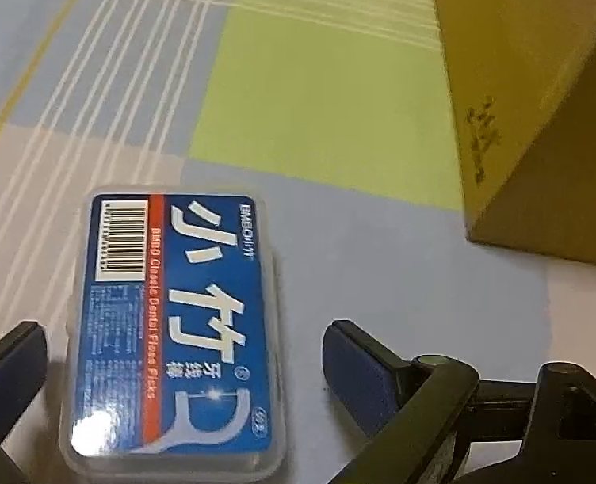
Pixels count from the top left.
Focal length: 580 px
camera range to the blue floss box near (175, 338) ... 5.1 inches
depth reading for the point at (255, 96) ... 9.4 inches
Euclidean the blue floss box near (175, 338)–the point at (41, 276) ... 3.0 inches
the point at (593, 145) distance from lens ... 6.7 inches
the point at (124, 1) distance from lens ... 10.1 inches
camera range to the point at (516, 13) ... 7.5 inches
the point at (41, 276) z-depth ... 7.0 inches
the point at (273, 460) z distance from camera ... 4.9 inches
